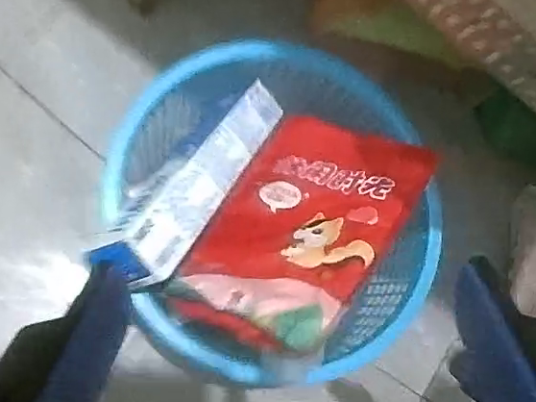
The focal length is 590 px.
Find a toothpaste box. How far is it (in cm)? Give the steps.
Location: (196, 188)
Edges: (165, 163), (219, 208)
Size in pixels = sqrt((219 - 165)**2 + (208 - 163)**2) = 70 px
Actual size ~ 4.5 cm
Depth = focal length * actual size / size in pixels = 590 * 4.5 / 70 = 37.9 cm
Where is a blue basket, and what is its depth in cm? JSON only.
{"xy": [391, 280], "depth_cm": 44.1}
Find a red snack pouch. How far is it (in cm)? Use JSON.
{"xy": [314, 218], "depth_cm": 40.5}
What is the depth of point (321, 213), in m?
0.409
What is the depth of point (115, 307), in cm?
11.2
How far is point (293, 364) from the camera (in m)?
0.339
